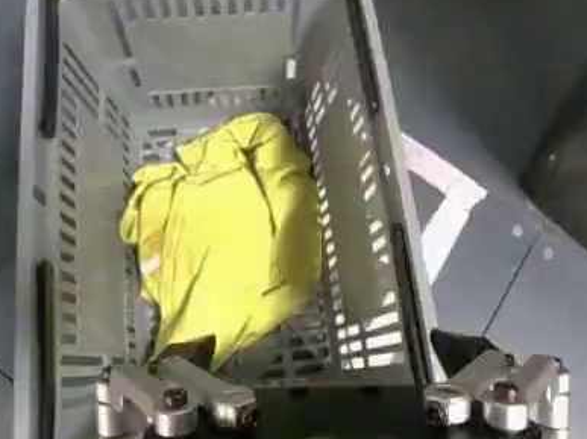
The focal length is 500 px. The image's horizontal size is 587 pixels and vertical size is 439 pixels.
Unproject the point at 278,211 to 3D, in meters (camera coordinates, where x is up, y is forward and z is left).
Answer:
(0.009, 0.565, 0.017)

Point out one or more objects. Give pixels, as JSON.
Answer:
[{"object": "yellow cloth", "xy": [222, 239]}]

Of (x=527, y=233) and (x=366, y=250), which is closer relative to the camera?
(x=366, y=250)

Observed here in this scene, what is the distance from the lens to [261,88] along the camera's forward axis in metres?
0.62

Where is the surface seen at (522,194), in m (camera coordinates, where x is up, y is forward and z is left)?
(0.035, 0.688, -0.319)

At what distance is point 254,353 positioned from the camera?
0.57 metres

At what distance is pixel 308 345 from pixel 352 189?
0.20 m

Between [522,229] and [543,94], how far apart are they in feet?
0.71

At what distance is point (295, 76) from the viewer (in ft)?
1.96

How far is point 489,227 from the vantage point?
0.67m

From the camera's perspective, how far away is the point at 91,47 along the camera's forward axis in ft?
1.67

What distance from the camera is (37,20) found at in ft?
1.38

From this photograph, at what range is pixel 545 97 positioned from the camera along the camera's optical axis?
28.80 inches

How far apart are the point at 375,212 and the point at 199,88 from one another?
29.0 centimetres

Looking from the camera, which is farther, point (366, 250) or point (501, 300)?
point (501, 300)

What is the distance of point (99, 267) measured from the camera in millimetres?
492

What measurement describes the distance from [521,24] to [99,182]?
66.4 cm
